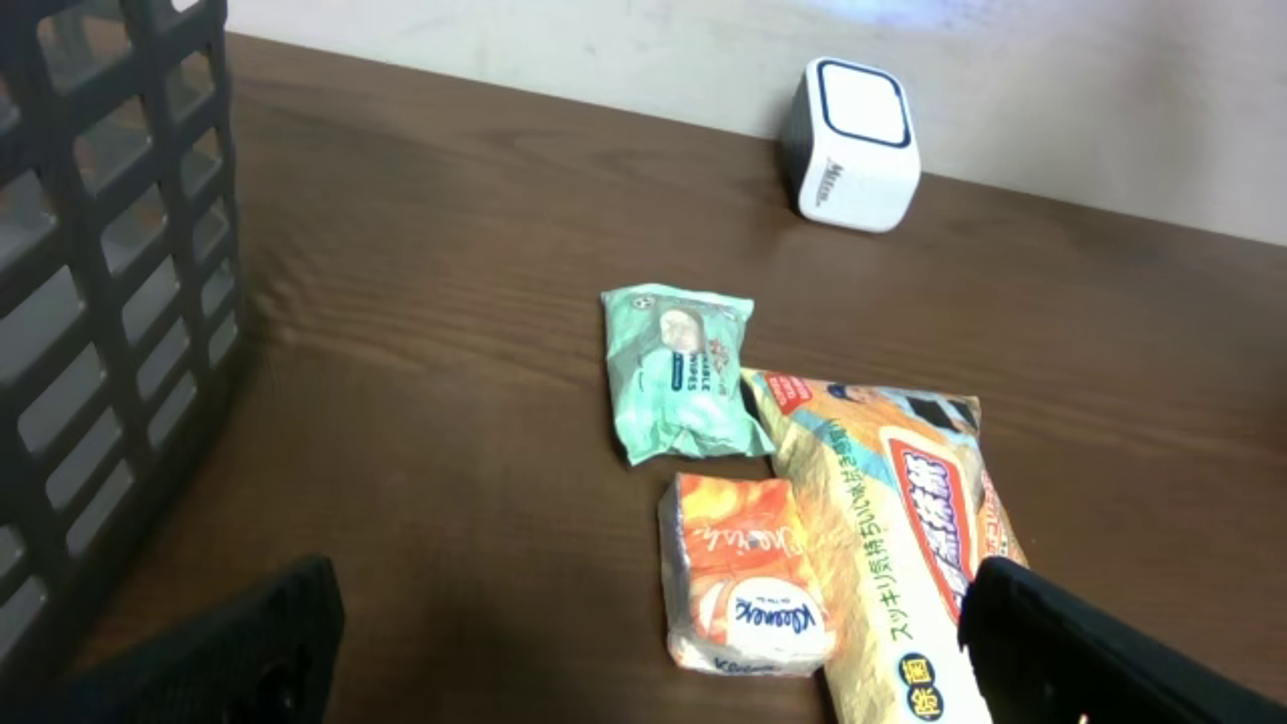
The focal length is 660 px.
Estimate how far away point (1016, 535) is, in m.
0.319
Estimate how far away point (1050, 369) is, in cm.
43.9
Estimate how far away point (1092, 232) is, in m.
0.631
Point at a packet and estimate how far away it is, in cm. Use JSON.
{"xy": [739, 582], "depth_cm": 23.4}
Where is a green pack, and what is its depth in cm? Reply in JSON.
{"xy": [676, 328], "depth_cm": 31.9}
